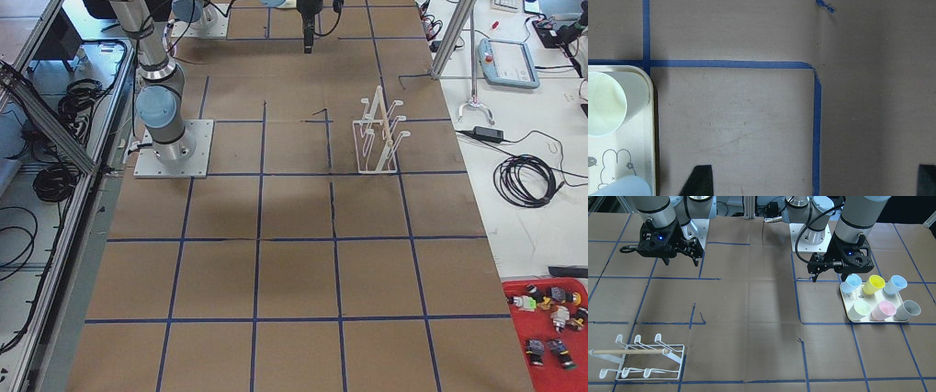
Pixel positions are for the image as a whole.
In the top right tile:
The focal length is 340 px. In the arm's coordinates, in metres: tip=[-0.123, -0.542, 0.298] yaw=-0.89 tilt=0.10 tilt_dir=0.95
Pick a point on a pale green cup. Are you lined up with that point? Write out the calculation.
Pale green cup: at (594, 105)
Where the gripper would land: (809, 89)
Gap right in the picture ~ -0.284 m
Gap up in the picture ~ -0.012 m
Picture right, in the arm's axes = (cos(yaw), sin(yaw)) = (cos(-0.89), sin(-0.89)) = (0.629, -0.777)
Picture up, in the arm's axes = (-sin(yaw), cos(yaw)) = (0.777, 0.629)
Move = gap right * picture right + gap up * picture up = -0.284 * (0.629, -0.777) + (-0.012) * (0.777, 0.629) = (-0.188, 0.213) m
New position = tip + move = (-0.123, -0.542) + (-0.188, 0.213) = (-0.311, -0.329) m
Length of the move = sqrt((-0.188)**2 + 0.213**2) = 0.284 m
Lined up (within 0.02 m)? 0.284 >= 0.02, so no
